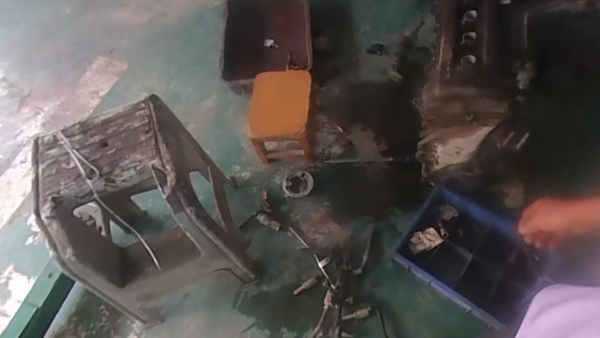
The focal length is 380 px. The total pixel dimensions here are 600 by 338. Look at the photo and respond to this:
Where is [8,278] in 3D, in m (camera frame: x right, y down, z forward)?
(-1.114, 0.418, 1.441)

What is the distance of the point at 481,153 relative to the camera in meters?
1.13

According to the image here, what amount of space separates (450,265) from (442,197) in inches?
9.68

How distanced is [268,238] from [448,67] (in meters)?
0.85

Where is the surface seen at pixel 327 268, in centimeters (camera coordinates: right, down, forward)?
(9.8, 34.9, 132.0)

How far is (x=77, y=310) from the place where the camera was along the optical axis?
1.31m

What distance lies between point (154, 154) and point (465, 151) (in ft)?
2.91

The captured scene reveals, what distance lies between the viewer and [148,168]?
3.035ft

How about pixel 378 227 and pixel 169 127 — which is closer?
pixel 169 127

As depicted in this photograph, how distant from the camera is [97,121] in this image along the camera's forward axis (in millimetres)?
975

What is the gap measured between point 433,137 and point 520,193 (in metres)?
0.50

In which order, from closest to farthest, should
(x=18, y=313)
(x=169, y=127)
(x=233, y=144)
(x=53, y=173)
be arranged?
(x=53, y=173) → (x=169, y=127) → (x=18, y=313) → (x=233, y=144)

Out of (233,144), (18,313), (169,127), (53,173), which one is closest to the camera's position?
(53,173)

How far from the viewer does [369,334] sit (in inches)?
47.79

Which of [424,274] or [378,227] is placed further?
[378,227]

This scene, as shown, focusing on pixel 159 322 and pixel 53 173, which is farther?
pixel 159 322

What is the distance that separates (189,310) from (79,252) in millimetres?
543

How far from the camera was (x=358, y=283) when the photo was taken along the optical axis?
1291 millimetres

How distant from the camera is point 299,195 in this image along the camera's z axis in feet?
4.85

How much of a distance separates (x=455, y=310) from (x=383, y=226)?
15.38 inches

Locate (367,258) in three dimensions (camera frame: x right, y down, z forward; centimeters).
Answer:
(23.6, 31.5, 132.9)

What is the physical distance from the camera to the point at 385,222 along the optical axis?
1.49 m

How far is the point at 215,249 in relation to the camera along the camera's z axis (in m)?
1.11
